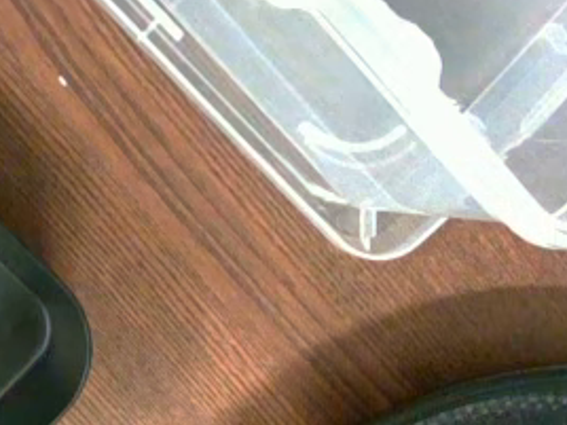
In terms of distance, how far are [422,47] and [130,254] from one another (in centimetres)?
11.5

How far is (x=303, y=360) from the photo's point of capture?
0.820 feet

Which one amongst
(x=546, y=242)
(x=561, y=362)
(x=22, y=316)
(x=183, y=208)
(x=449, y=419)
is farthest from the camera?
(x=561, y=362)

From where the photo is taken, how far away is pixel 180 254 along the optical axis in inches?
9.23

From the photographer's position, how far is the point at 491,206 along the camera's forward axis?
15.8cm

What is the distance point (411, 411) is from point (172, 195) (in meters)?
0.115

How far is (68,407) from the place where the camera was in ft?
0.695

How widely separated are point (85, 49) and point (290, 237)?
0.096 meters

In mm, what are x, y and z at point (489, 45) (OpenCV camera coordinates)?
(73, -60, 276)

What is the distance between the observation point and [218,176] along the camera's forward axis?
0.240 m

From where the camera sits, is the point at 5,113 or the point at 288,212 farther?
the point at 288,212

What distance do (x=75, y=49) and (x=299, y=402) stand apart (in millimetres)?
146

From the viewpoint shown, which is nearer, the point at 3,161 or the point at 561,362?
the point at 3,161

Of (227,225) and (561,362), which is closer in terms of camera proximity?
(227,225)

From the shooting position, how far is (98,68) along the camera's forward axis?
8.89 inches

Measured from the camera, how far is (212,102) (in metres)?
0.238

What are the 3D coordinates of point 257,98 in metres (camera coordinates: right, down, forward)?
(-0.010, -0.039, 0.240)

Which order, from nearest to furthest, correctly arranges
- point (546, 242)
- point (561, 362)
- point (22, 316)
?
point (546, 242) → point (22, 316) → point (561, 362)

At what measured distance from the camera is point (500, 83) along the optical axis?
278 millimetres

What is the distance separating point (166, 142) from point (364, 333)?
100 millimetres

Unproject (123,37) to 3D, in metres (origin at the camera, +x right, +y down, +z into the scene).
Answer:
(-0.054, -0.059, 0.229)

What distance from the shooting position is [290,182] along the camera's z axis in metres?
0.246
